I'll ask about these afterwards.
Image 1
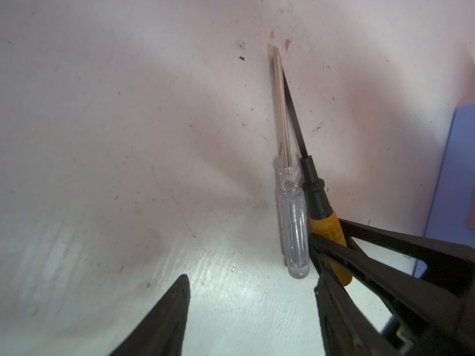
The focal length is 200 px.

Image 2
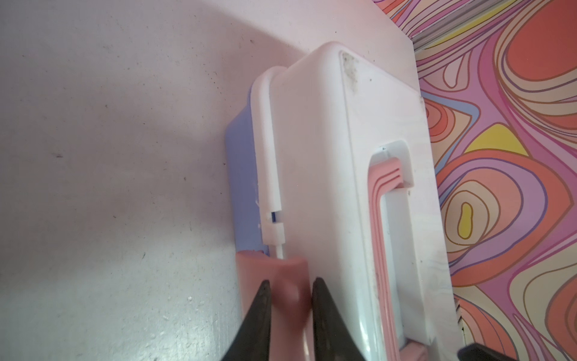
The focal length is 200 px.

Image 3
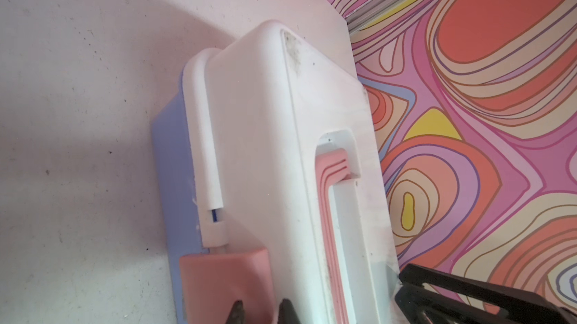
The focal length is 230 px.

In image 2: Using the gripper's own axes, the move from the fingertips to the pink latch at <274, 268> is 0.007 meters left, 0.007 meters up and 0.008 meters forward.
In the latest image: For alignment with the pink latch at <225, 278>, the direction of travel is left.
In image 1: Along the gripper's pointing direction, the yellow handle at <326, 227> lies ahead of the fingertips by 0.049 meters.
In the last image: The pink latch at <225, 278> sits 0.103 meters from the camera.
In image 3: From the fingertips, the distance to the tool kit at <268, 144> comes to 0.069 meters.
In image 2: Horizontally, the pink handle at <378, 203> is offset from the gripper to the right.
